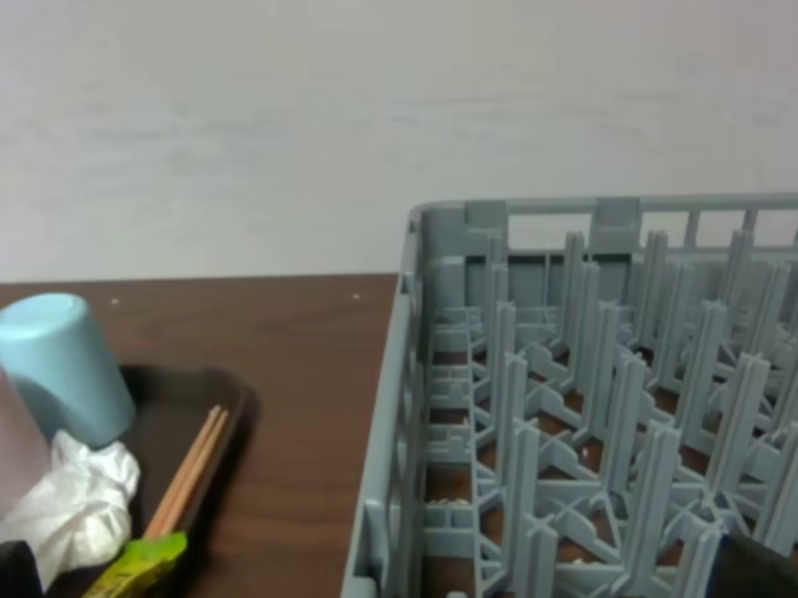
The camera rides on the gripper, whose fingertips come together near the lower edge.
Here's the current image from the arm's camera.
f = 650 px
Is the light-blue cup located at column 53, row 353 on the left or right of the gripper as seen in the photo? Confirmed: left.
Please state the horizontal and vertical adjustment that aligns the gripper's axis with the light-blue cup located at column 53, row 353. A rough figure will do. Go 19 cm left and 8 cm down.
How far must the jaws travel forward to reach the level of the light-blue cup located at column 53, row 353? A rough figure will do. Approx. 26 cm.
